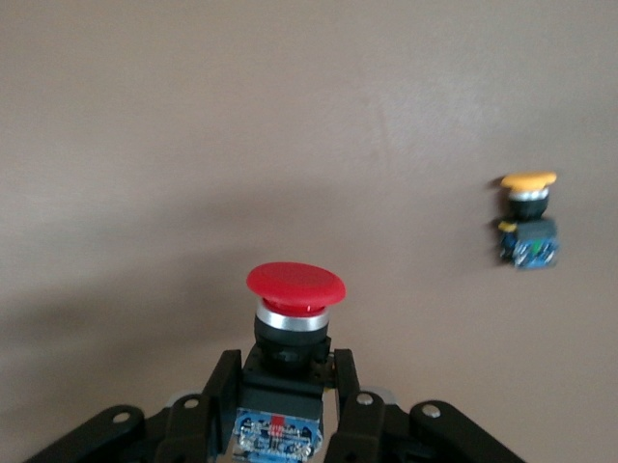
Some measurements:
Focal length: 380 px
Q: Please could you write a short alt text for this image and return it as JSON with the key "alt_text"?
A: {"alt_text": "Two mushroom-style push buttons, one red and one yellow-orange, on a plain beige-grey surface, with black gripper fingers around the red one."}
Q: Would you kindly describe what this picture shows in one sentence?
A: A black gripper at the bottom edge is by a push button with a red mushroom-shaped cap, while a similar button with a yellow-orange cap lies farther off on a plain beige-grey surface.
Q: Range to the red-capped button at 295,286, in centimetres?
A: Approximately 13.9 cm.
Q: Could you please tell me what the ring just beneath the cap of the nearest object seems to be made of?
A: Shiny silver metal
